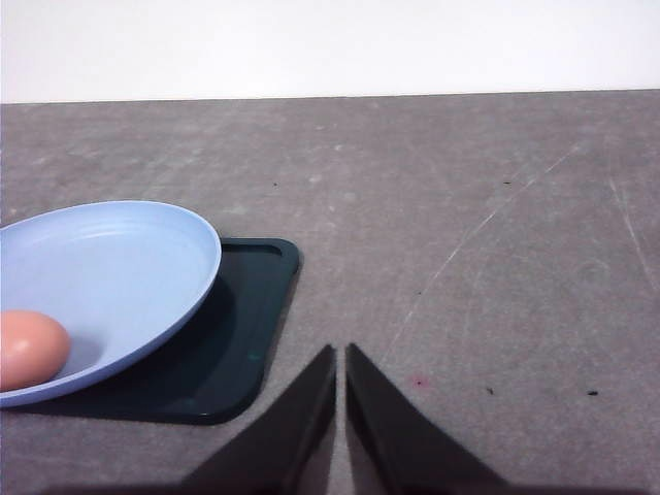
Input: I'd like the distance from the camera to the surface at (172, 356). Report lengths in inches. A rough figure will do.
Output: Close to 11 in.
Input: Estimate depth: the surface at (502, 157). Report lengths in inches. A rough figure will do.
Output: Looks like 20 in.
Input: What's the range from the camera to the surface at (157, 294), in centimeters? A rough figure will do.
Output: Approximately 32 cm.
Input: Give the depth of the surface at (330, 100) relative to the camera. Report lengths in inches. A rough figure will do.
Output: I'd say 27 in.
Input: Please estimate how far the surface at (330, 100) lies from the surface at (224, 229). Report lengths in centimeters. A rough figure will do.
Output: ~37 cm
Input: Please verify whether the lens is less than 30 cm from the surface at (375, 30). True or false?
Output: False
